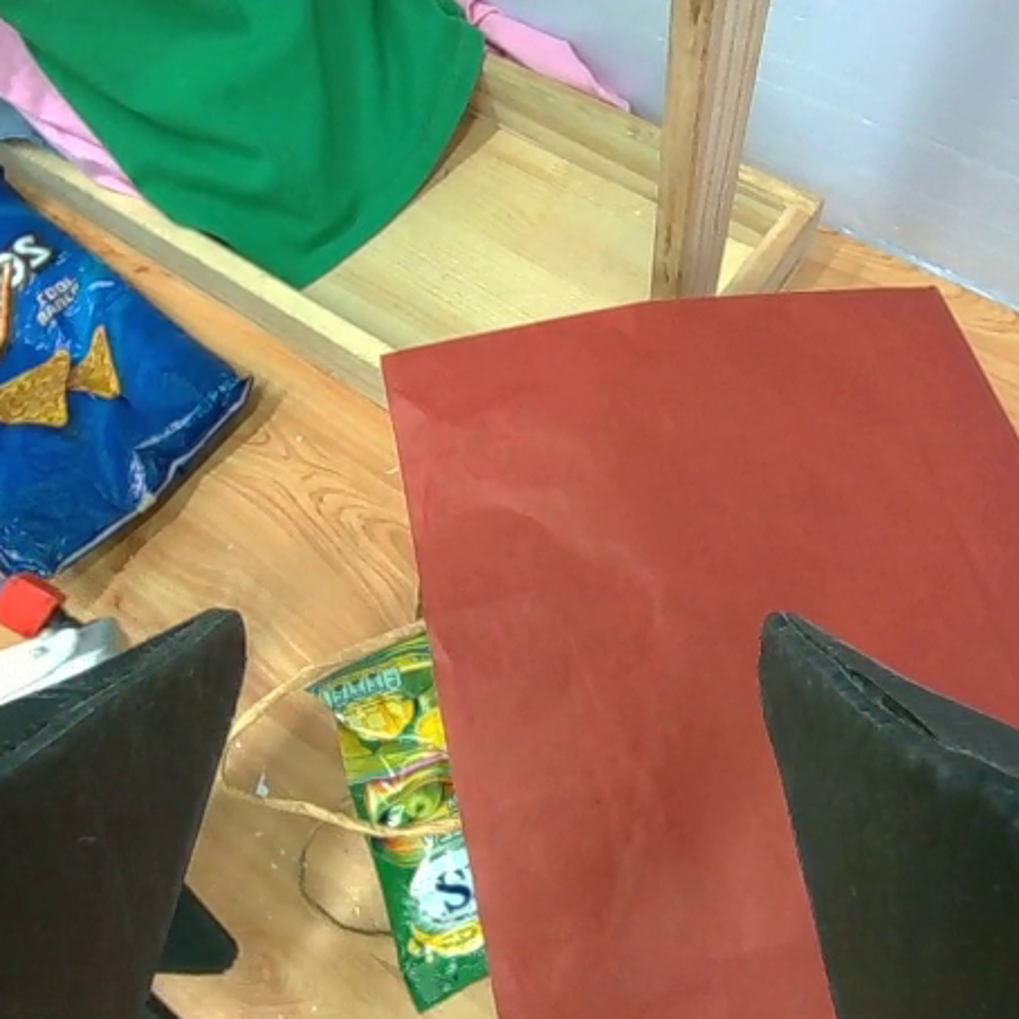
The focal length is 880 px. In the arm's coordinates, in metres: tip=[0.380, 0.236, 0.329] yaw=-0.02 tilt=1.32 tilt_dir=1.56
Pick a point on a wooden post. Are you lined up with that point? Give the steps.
Wooden post: pixel (717, 21)
Going straight down, the gripper lands at: (544, 789)
Offset right in the image ≈ 0.065 m
Offset up in the image ≈ 0.232 m
Image right, in the arm's axes = (cos(yaw), sin(yaw)) = (cos(-0.02), sin(-0.02)) = (1.000, -0.020)
Image up, in the arm's axes = (-sin(yaw), cos(yaw)) = (0.020, 1.000)
Move = offset right × image right + offset up × image up = 0.065 × (1.000, -0.020) + 0.232 × (0.020, 1.000) = (0.070, 0.231) m
Target = tip + move = (0.380, 0.236) + (0.070, 0.231) = (0.450, 0.467) m
Length of the move = √(0.070² + 0.231²) = 0.241 m
Lined up (within 0.02 m)? 0.241 ≥ 0.02, so no
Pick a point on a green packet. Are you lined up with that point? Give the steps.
Green packet: pixel (378, 699)
Going straight down, the gripper lands at: (544, 789)
Offset right in the image ≈ -0.083 m
Offset up in the image ≈ 0.056 m
Image right, in the arm's axes = (cos(yaw), sin(yaw)) = (cos(-0.02), sin(-0.02)) = (1.000, -0.020)
Image up, in the arm's axes = (-sin(yaw), cos(yaw)) = (0.020, 1.000)
Move = offset right × image right + offset up × image up = -0.083 × (1.000, -0.020) + 0.056 × (0.020, 1.000) = (-0.082, 0.058) m
Target = tip + move = (0.380, 0.236) + (-0.082, 0.058) = (0.298, 0.294) m
Length of the move = √((-0.082)² + 0.058²) = 0.100 m
Lined up (within 0.02 m)? 0.100 ≥ 0.02, so no
